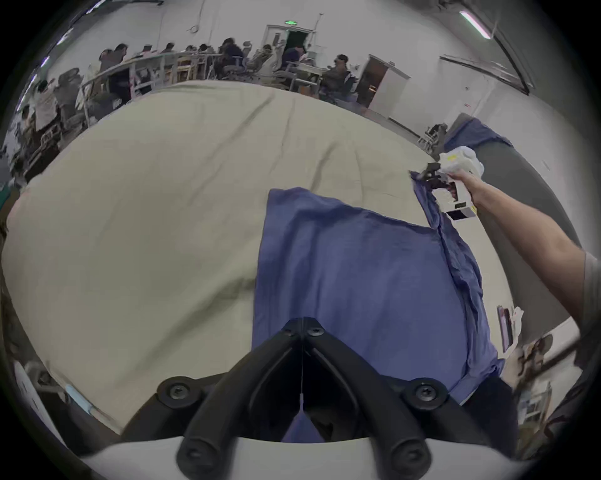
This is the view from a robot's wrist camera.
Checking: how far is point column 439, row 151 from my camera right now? Maybe 100.9 cm.
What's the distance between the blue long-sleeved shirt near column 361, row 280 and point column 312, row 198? Best guess: 14.0 cm.
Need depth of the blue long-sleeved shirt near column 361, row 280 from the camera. Somewhere near 22.0 cm.
